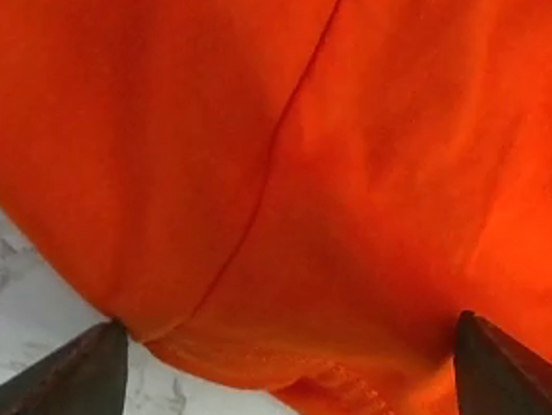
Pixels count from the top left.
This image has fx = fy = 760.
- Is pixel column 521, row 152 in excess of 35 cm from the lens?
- no
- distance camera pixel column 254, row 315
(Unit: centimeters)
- 14.0 cm
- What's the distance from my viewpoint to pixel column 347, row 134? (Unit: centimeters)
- 13.6 cm
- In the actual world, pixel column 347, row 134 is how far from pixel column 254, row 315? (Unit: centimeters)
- 3.7 cm
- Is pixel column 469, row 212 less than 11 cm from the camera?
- no
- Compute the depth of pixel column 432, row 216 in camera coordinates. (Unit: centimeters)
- 14.9 cm
